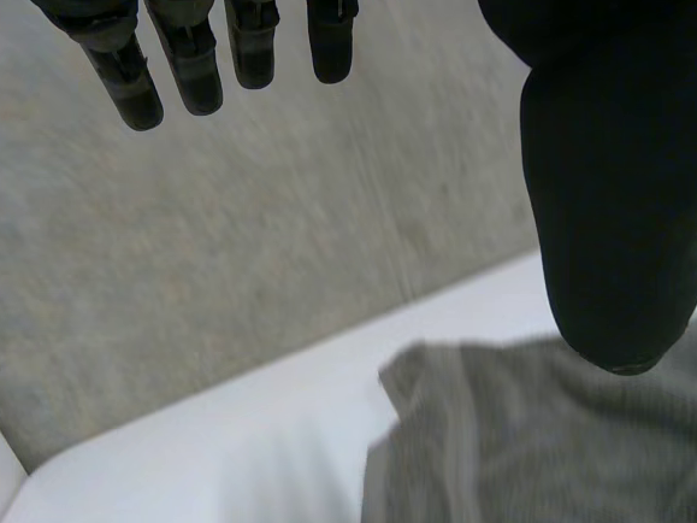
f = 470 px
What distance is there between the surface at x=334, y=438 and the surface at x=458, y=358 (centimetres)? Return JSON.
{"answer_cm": 14.6}

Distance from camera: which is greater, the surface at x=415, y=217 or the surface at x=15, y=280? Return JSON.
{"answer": "surface at x=415, y=217"}

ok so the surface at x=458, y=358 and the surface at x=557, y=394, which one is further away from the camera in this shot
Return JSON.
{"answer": "surface at x=458, y=358"}

